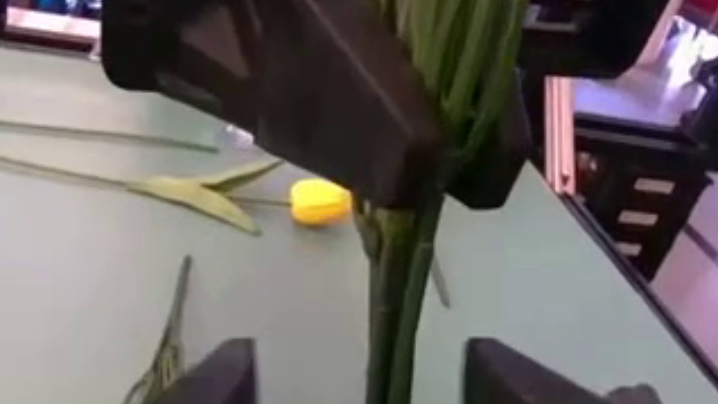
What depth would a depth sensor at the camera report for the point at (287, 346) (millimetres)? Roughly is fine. 417 millimeters
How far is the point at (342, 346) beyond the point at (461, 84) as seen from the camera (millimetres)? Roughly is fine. 331 millimeters
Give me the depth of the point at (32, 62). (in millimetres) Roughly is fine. 677 millimeters
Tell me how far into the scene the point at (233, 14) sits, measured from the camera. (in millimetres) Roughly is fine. 131 millimeters
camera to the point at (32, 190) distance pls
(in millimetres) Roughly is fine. 494 millimeters
